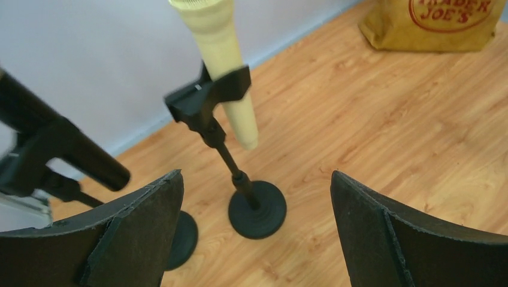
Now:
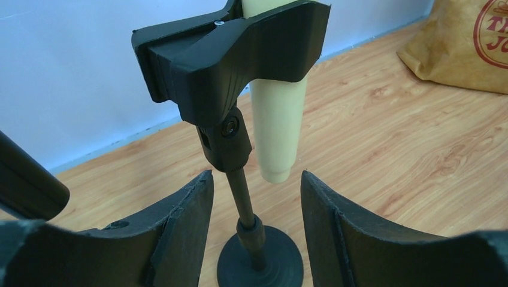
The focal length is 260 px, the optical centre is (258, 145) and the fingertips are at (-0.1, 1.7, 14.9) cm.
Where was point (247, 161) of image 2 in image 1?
[225, 141]
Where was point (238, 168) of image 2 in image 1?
[222, 146]
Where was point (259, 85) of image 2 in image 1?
[223, 104]
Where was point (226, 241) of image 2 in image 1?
[232, 194]
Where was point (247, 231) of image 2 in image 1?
[237, 180]
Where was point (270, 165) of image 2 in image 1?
[243, 140]
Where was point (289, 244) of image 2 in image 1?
[275, 190]
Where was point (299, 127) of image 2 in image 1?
[253, 117]
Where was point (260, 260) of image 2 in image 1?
[255, 202]
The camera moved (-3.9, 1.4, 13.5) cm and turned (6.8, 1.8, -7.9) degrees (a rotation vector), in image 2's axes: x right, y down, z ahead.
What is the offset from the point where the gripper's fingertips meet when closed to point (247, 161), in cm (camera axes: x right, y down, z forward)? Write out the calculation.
Match in image 1: (225, 141)
Lens distortion: small
Without the rotation = (225, 141) rotated by (-6.8, -1.8, 7.9) degrees = (215, 167)
Shift in x = 215 − 247 = -32 px
Pixels from centre = 215 − 258 = -43 px
Depth = (focal length × move right − pixels from centre × move ahead) / shift = (260 × (-3.9) − (-43) × 13.5) / (-32) = (-1014 − (-580.5)) / (-32) = -433.5 / (-32) = 13.5 cm
Right of the camera = (x − centre x) × depth / focal length = (247 − 258) × 13.5 / 260 = -0.6 cm
Down from the camera = (y − centre y) × depth / focal length = (161 − 145) × 13.5 / 260 = 0.8 cm
Offset = (right, down, depth) − fingertips = (-0.6, 0.8, 13.5) − (-0.1, 1.7, 14.9) = (-0.5, -0.9, -1.4) cm
Between the fingers? maybe
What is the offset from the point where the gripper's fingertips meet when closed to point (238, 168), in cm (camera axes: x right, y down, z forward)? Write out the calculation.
Match in image 1: (222, 146)
Lens distortion: small
Without the rotation = (222, 146) rotated by (-6.8, -1.8, 7.9) degrees = (211, 171)
Shift in x = 211 − 238 = -27 px
Pixels from centre = 211 − 258 = -47 px
Depth = (focal length × move right − pixels from centre × move ahead) / shift = (260 × (-3.9) − (-47) × 13.5) / (-27) = (-1014 − (-634.5)) / (-27) = -379.5 / (-27) = 14.1 cm
Right of the camera = (x − centre x) × depth / focal length = (238 − 258) × 14.1 / 260 = -1.1 cm
Down from the camera = (y − centre y) × depth / focal length = (168 − 145) × 14.1 / 260 = 1.2 cm
Offset = (right, down, depth) − fingertips = (-1.1, 1.2, 14.1) − (-0.1, 1.7, 14.9) = (-1.0, -0.5, -0.8) cm
Between the fingers? maybe
